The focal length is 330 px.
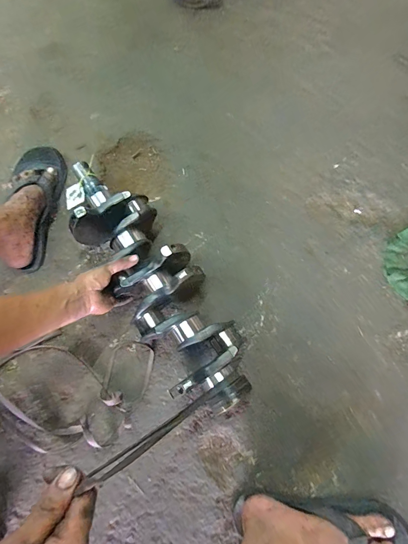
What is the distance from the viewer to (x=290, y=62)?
863 millimetres

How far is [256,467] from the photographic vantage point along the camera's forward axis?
0.601 meters

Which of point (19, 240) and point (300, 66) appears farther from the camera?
point (300, 66)

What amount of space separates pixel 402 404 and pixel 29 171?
89.9 centimetres

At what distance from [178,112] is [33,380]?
0.677m

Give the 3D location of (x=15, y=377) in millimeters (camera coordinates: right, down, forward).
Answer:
(-366, 204, 638)

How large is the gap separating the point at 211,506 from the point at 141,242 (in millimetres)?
490

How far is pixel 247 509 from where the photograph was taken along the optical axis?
54.5 centimetres

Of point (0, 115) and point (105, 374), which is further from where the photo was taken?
point (0, 115)

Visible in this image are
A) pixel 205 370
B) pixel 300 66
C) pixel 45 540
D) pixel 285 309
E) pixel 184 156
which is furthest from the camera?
pixel 300 66

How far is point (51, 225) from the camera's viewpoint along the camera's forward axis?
0.722 metres

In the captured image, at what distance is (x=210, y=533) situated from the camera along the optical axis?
57.4 cm

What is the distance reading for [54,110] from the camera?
31.32 inches

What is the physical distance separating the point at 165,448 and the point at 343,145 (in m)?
0.773

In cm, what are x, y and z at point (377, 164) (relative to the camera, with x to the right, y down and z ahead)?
(41.5, -25.8, 78.9)

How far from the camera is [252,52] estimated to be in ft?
2.792

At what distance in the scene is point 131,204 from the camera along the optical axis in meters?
0.635

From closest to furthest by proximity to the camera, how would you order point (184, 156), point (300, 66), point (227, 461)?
1. point (227, 461)
2. point (184, 156)
3. point (300, 66)

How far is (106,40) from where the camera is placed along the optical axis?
0.843 meters

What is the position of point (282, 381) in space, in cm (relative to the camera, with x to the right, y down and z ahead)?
(15.3, 21.2, 63.7)

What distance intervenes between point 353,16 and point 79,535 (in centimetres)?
120.2

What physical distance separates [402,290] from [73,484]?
2.240ft
